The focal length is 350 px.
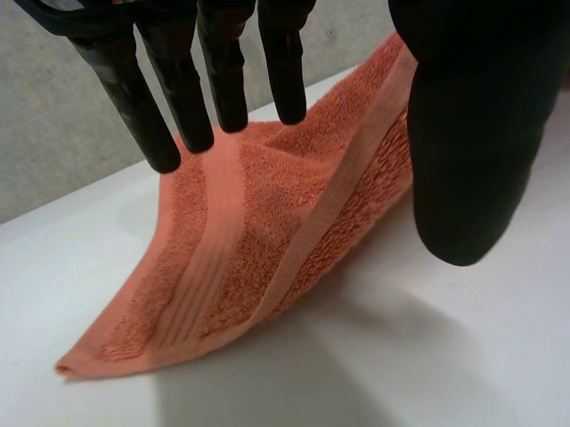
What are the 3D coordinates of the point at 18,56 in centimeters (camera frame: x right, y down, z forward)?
(-38.0, -22.8, 49.2)

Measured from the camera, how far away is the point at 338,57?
28.16 inches

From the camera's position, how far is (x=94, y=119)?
556 millimetres

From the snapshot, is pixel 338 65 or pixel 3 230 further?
pixel 338 65

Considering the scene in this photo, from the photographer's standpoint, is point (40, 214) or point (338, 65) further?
point (338, 65)

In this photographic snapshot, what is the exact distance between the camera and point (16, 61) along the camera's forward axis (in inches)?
19.44

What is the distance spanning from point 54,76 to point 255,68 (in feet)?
1.058

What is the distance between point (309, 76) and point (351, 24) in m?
0.141

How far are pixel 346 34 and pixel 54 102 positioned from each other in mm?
544

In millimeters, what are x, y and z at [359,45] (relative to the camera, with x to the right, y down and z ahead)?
(154, -358, 728)

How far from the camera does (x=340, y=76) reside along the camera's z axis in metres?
0.695

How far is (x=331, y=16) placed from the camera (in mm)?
682

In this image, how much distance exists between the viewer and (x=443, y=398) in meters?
0.155

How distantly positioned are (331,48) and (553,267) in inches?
24.82

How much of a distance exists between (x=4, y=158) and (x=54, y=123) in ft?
0.291

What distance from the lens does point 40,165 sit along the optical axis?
0.542 m

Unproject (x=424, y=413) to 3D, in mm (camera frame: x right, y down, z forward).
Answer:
(61, 86, 152)

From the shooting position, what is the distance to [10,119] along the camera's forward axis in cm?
50.9

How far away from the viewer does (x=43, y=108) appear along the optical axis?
52.2 cm

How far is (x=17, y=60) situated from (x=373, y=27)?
2.097ft
